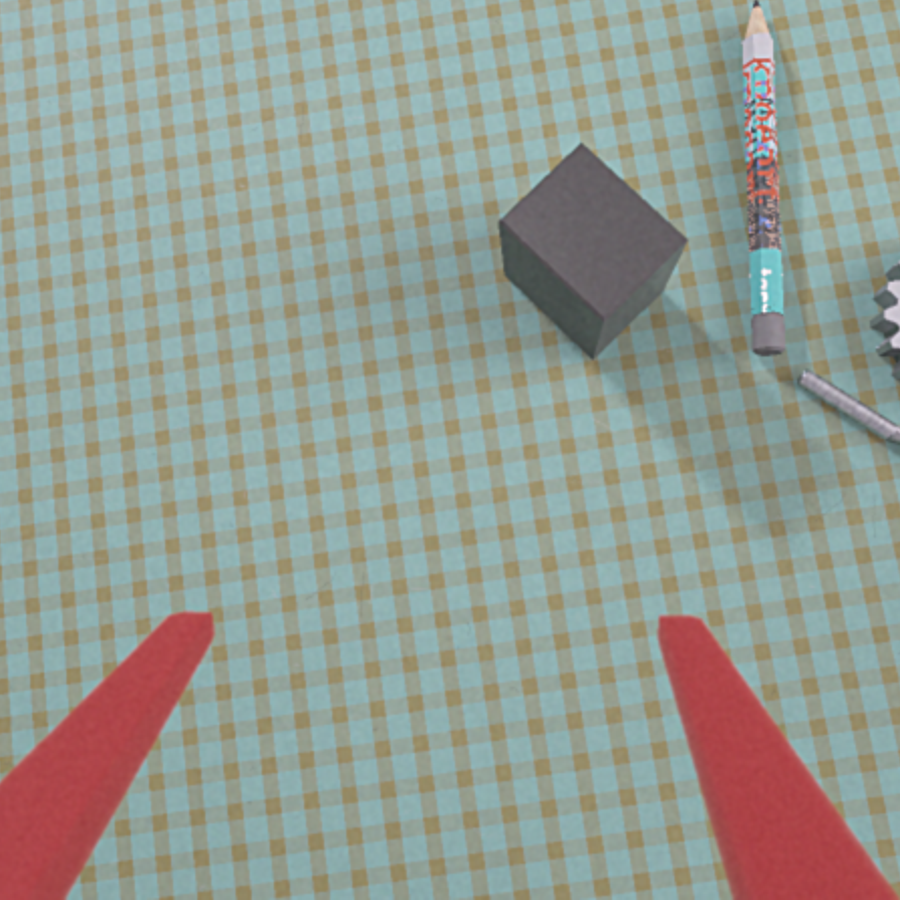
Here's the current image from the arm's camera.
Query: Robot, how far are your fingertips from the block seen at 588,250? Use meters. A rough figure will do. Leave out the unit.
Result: 0.14
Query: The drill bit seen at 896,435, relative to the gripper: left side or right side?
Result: right
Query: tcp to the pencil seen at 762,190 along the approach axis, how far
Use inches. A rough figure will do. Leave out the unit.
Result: 7
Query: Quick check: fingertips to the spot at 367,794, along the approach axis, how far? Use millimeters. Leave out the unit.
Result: 112
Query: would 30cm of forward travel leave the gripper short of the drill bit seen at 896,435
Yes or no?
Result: No.
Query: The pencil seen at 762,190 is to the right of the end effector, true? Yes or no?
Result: Yes.
